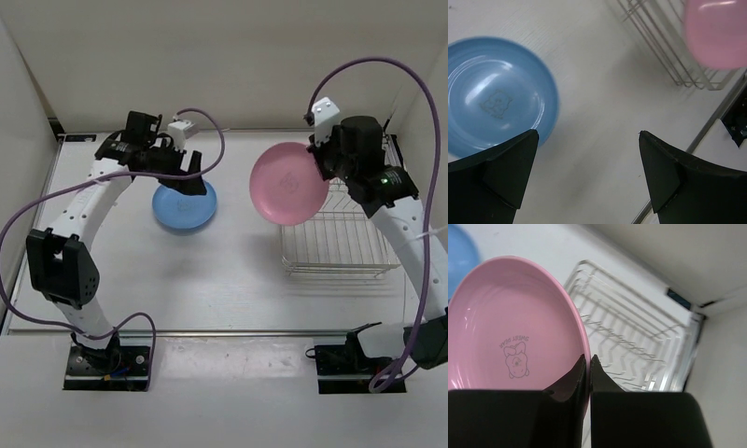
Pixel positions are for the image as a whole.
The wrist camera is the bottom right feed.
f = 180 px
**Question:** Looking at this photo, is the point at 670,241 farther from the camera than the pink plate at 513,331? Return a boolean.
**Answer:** True

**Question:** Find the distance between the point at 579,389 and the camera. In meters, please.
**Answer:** Roughly 0.080 m

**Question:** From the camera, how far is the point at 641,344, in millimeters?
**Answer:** Roughly 507 mm

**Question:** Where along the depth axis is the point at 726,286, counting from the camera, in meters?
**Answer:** Roughly 0.528 m

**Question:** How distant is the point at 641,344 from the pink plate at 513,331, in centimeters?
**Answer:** Roughly 38.1 cm

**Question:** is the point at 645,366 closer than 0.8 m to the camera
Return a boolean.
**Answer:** True

